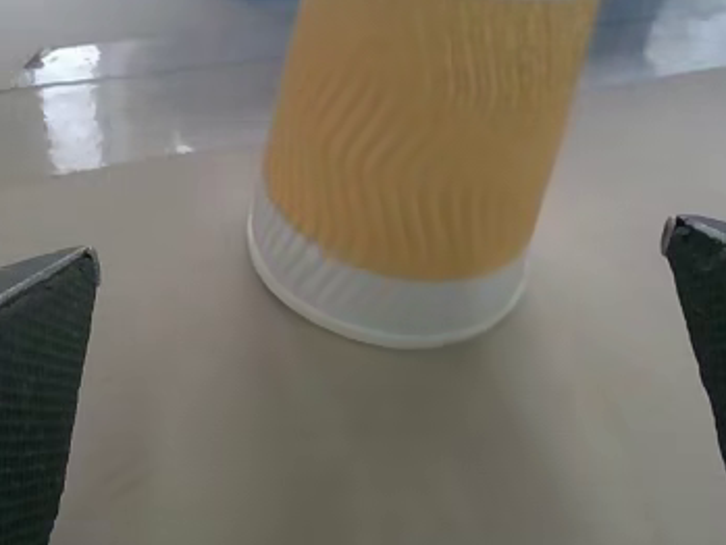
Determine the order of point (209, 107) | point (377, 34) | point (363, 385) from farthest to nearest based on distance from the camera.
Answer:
point (209, 107)
point (363, 385)
point (377, 34)

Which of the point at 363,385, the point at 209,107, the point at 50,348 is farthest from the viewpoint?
the point at 209,107

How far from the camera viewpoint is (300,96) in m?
0.17

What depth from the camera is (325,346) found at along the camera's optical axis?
0.19 meters

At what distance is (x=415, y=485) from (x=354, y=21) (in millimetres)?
93

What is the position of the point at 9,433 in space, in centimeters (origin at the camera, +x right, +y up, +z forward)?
(-3.2, -1.5, 7.3)

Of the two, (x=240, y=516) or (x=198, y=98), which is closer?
(x=240, y=516)

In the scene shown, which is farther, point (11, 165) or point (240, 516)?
point (11, 165)

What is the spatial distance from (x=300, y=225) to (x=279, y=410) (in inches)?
1.59

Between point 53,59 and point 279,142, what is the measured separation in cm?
10.9

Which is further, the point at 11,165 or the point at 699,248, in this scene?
the point at 11,165

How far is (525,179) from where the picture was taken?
171 millimetres

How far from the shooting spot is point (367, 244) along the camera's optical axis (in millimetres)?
173

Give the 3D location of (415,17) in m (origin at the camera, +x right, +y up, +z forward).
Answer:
(0.009, 0.046, 0.146)

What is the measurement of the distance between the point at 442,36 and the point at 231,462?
0.306 feet

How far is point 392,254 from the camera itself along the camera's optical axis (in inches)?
6.85

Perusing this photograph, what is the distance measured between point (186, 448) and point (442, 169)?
7.7 cm

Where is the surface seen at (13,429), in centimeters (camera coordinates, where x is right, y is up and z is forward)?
(-3.2, -1.4, 7.4)

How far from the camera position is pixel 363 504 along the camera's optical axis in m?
0.17

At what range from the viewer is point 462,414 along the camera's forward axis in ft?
0.60

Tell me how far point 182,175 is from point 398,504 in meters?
0.11

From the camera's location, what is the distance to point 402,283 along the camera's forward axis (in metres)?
0.18

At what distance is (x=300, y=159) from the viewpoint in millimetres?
173
